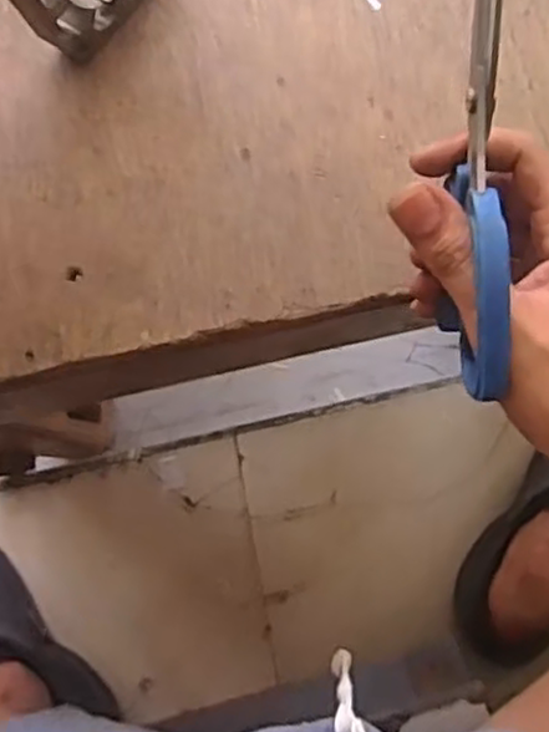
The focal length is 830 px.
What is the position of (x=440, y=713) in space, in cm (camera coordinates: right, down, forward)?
(10.4, 20.4, 56.9)

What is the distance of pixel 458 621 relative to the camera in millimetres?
830

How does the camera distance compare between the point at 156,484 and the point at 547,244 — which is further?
the point at 156,484

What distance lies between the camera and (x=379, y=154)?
389 millimetres

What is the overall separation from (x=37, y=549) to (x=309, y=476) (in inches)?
10.49

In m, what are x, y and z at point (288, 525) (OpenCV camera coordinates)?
(0.016, 0.145, 0.867)

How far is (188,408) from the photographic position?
40.94 inches

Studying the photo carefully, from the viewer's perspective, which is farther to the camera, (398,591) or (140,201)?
(398,591)

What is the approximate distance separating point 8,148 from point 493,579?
1.883ft

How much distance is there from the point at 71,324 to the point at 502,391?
7.80 inches

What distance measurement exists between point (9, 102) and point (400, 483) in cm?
56.4

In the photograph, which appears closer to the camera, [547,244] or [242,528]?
[547,244]

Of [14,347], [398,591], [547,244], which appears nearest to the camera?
[547,244]

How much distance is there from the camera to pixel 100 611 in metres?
0.864

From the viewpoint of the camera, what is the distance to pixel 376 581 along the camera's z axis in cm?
84.9

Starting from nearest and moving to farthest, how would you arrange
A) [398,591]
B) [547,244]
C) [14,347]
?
1. [547,244]
2. [14,347]
3. [398,591]

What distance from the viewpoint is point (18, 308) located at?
395 mm

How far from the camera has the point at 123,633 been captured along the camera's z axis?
0.858 m

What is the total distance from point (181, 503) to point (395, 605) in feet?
0.733

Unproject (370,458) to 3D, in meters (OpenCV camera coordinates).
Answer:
(0.097, 0.083, 0.859)

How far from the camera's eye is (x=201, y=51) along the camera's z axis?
1.325ft

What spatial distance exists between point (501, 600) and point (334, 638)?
0.560ft

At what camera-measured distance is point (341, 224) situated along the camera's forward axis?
15.27 inches
